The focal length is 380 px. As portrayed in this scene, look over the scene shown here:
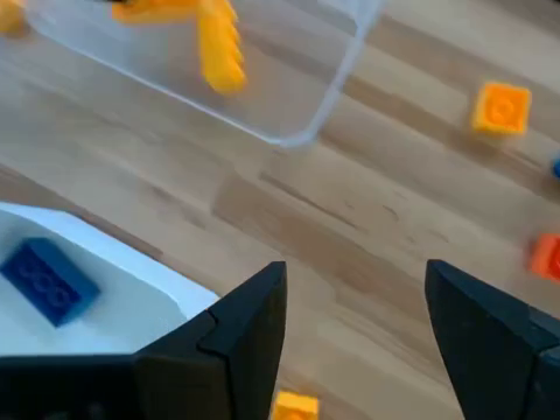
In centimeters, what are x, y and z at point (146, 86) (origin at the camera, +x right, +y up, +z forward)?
(-10.8, 10.0, 32.1)

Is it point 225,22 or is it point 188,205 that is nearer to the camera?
point 225,22

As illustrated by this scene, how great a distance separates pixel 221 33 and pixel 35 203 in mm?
207

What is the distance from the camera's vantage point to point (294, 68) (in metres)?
0.305

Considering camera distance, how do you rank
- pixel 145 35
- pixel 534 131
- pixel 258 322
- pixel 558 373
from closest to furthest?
pixel 558 373
pixel 258 322
pixel 534 131
pixel 145 35

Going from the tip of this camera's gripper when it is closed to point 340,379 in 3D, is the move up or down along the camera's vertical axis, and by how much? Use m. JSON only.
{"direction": "down", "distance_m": 0.115}

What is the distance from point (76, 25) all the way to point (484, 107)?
33.3cm

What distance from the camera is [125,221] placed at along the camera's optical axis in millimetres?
322

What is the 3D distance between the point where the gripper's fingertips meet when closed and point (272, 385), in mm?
38

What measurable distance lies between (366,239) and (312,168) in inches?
2.81

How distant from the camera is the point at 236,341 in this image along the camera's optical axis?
64 millimetres

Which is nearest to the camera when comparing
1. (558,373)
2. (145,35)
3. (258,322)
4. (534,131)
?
(558,373)

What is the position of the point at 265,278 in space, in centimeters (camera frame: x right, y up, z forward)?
(-0.3, -1.7, 9.4)

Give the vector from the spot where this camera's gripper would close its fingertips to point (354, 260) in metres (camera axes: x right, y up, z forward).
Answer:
(0.036, -0.021, 0.188)

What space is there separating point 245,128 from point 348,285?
5.89 inches

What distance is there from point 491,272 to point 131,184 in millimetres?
297

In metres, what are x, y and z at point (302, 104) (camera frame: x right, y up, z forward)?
(0.019, 0.085, 0.303)

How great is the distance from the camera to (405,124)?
29.2 cm

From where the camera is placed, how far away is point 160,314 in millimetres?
312

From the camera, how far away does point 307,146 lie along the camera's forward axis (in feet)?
0.992

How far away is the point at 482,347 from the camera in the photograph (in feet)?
0.232

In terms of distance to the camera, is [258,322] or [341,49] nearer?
[258,322]

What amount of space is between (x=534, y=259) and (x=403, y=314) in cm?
10.9

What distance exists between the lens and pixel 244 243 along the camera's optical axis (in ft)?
1.009

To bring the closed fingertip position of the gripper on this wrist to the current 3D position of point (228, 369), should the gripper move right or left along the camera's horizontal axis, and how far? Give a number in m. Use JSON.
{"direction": "left", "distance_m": 0.031}

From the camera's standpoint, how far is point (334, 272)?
0.975 ft

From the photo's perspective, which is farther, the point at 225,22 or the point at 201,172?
the point at 201,172
